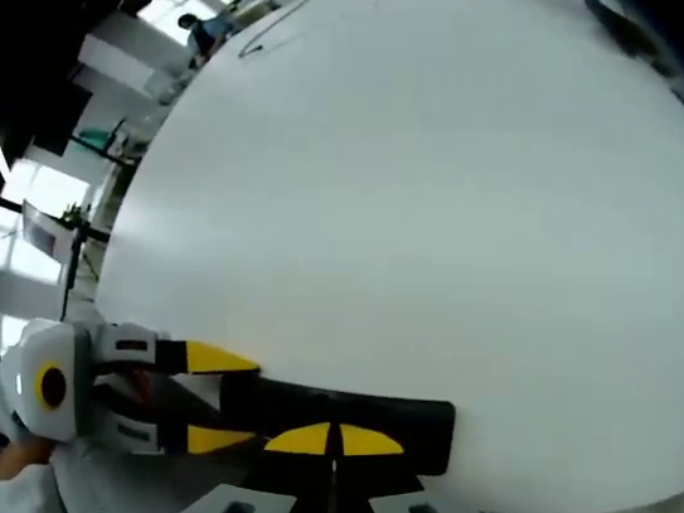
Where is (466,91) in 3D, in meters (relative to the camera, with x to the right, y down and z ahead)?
(0.097, -0.134, 0.164)

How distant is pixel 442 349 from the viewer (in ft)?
0.391

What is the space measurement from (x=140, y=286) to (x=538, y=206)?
45.8 centimetres

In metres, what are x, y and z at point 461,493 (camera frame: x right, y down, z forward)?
(0.063, 0.115, 0.084)

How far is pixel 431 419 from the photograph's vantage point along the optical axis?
0.100 m

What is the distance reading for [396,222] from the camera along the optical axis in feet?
0.508

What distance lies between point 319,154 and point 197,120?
0.403 metres

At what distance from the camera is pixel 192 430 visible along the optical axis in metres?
0.108

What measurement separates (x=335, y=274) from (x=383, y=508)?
0.130 m

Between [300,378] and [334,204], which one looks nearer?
[300,378]

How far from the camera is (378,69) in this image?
0.218 m

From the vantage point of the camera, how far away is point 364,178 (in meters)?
0.177

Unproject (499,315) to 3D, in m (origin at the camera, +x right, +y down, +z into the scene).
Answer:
(0.077, 0.026, 0.112)

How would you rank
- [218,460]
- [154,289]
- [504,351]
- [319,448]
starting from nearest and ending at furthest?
[319,448]
[504,351]
[218,460]
[154,289]

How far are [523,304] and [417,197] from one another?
0.280 feet

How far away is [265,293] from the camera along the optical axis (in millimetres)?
184

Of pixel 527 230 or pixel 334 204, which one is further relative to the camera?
pixel 334 204

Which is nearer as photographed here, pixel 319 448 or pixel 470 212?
pixel 319 448

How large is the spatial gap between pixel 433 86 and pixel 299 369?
238mm

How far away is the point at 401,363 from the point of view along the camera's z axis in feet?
0.413

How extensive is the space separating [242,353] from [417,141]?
19.5 cm

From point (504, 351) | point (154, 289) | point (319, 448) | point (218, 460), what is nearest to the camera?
point (319, 448)

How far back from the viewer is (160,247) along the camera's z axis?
1.008ft
